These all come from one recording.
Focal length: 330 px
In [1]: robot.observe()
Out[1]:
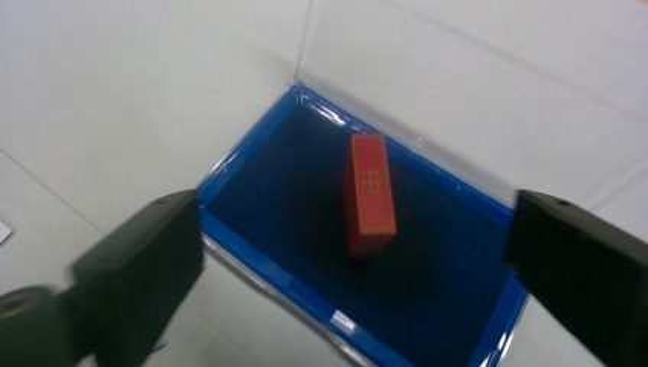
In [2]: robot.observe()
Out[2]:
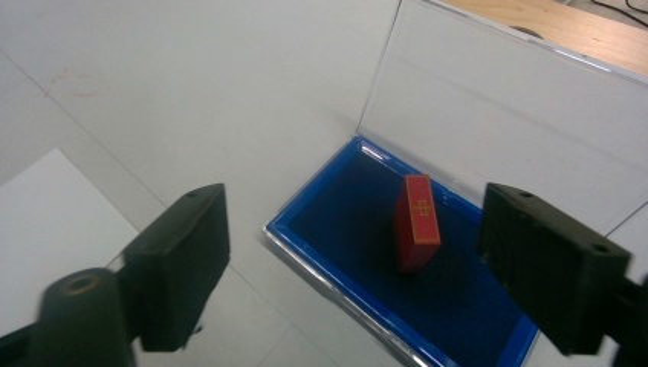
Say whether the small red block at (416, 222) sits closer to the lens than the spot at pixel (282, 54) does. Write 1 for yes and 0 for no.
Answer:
1
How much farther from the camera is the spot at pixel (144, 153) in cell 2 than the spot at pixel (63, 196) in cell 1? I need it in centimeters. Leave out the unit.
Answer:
7.5
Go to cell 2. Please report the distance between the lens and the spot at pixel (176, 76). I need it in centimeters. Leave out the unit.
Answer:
27.1
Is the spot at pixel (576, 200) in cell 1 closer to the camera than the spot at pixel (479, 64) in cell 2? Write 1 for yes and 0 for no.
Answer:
1
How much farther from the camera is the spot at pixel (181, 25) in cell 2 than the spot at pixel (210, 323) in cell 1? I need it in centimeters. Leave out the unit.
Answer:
17.3
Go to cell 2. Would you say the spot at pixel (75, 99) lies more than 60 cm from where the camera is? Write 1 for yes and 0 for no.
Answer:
0
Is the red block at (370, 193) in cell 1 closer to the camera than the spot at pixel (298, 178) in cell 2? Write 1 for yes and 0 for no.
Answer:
1
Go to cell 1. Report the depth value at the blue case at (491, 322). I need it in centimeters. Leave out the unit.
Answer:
12.3
